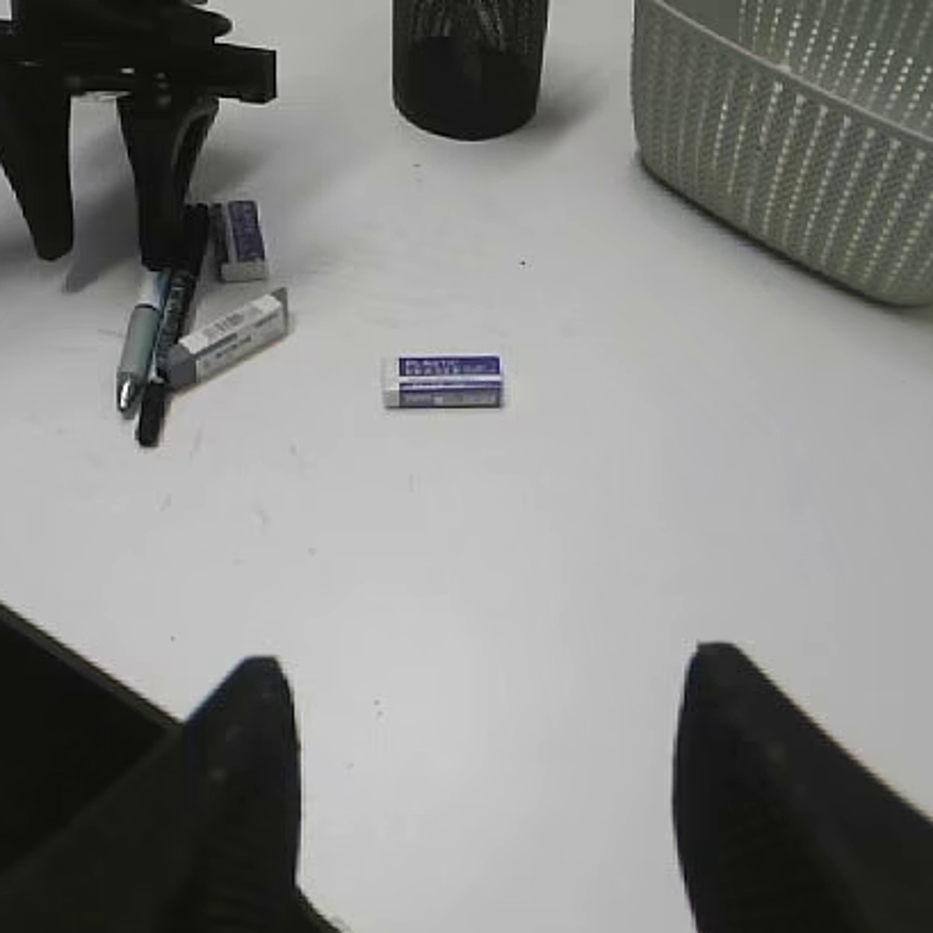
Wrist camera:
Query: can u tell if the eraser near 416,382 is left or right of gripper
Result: Left.
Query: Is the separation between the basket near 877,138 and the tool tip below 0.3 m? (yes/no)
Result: No.
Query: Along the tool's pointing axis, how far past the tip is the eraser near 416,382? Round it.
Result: Roughly 13 in.
